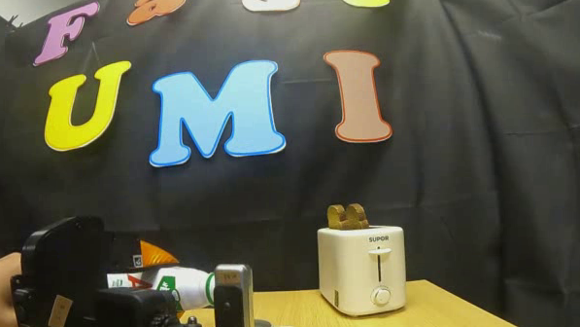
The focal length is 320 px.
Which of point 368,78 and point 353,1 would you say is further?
point 353,1

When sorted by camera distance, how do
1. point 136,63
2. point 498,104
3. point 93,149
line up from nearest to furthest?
point 498,104, point 93,149, point 136,63

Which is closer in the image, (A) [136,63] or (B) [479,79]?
(B) [479,79]

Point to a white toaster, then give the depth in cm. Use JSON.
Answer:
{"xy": [362, 270], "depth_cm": 45.0}

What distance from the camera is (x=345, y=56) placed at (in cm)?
82.4

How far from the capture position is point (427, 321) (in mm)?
370

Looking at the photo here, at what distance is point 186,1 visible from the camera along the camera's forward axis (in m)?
0.933

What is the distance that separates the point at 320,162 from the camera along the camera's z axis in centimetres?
74.9

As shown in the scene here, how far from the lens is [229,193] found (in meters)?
0.729

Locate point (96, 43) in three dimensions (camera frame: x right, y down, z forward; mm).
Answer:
(-659, -532, 875)

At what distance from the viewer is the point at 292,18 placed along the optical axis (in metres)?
0.880

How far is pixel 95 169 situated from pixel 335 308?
2.372 feet

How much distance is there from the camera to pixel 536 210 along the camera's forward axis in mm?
502

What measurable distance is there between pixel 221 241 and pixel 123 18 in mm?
979

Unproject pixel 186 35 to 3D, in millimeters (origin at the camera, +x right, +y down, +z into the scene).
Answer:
(-311, -475, 868)

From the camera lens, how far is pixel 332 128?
2.523 feet

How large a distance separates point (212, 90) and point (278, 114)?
0.636ft

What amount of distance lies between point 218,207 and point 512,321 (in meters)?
0.759
